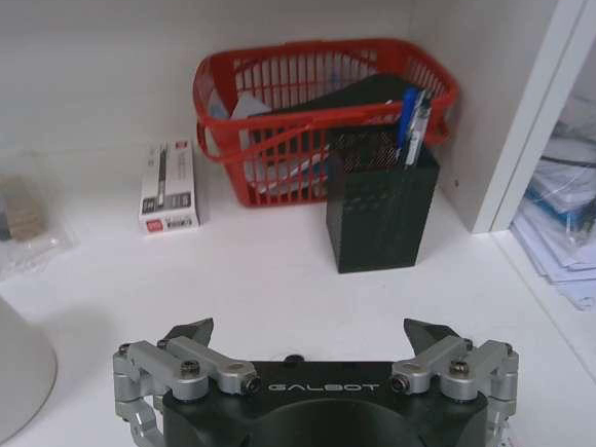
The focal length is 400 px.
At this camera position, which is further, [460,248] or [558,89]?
[460,248]

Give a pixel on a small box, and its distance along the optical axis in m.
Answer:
(169, 186), 0.434 m

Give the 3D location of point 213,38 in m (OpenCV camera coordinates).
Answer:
(-0.098, -0.215, 0.470)

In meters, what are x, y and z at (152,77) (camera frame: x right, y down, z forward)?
(-0.176, -0.177, 0.488)

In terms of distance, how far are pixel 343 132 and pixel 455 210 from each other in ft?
0.544

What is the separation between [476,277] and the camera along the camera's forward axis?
1.181ft

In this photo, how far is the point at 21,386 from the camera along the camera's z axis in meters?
0.260

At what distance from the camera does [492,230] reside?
401 mm

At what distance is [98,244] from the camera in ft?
1.327

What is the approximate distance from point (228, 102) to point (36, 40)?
8.57 inches

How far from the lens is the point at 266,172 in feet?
1.300

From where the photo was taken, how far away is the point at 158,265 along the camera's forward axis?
1.248 ft

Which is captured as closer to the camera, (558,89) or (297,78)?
(558,89)

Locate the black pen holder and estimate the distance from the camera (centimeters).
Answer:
(382, 205), 31.9 centimeters

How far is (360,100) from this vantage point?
17.56 inches

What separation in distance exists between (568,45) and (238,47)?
33.5 centimetres

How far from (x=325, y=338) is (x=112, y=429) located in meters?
0.164

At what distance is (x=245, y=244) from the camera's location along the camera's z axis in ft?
1.309

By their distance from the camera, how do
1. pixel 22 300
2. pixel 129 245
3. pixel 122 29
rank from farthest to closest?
pixel 122 29 > pixel 129 245 > pixel 22 300
